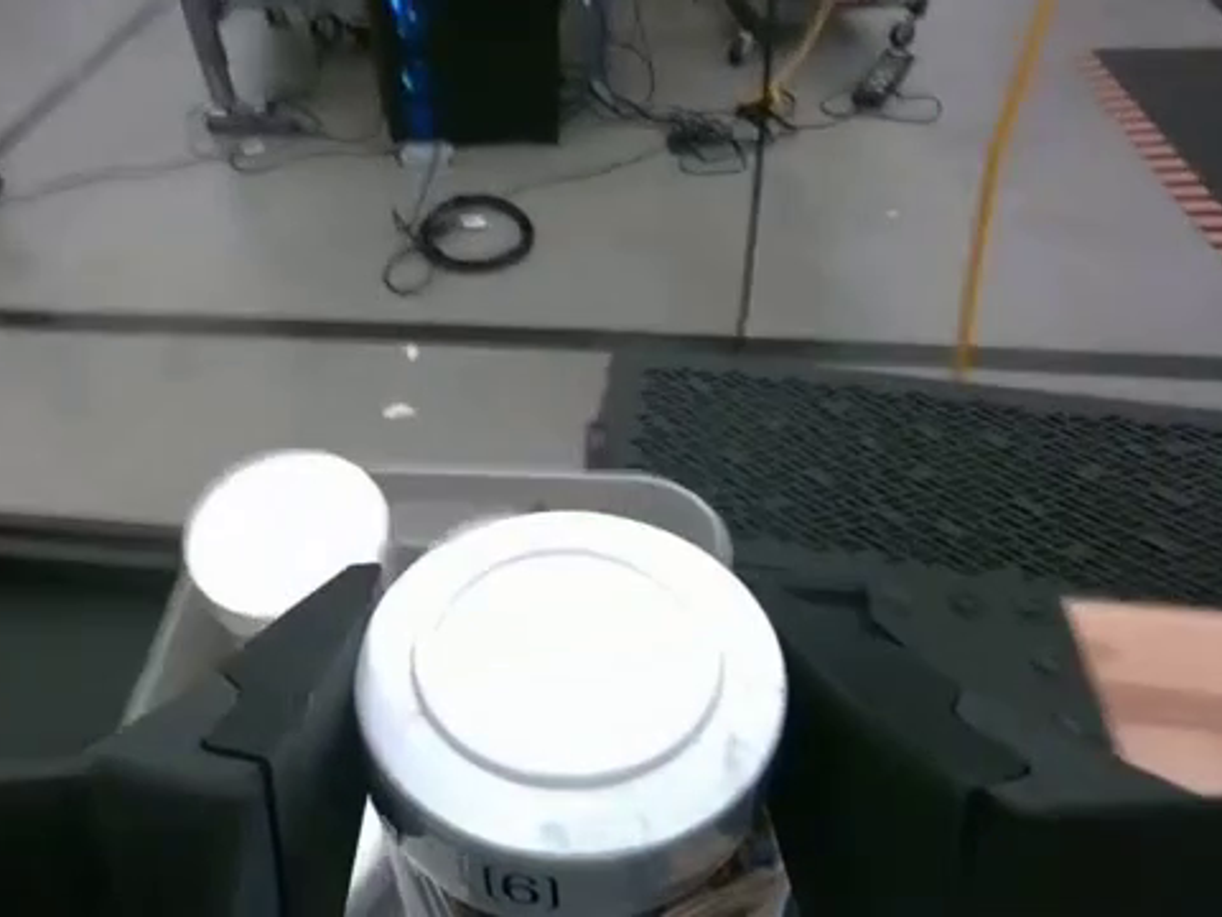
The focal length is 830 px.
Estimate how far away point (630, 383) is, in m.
0.771
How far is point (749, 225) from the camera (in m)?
1.929
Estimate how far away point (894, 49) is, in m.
2.432
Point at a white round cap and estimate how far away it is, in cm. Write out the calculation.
Position in the image: (288, 520)
Edges: (192, 580), (371, 477)
Apparent span = √((371 − 192)² + (580 − 477)²) = 207 px
Actual span ≈ 4.5 cm
Distance = focal length × actual span ÷ apparent span = 830 × 4.5 ÷ 207 = 18.0 cm
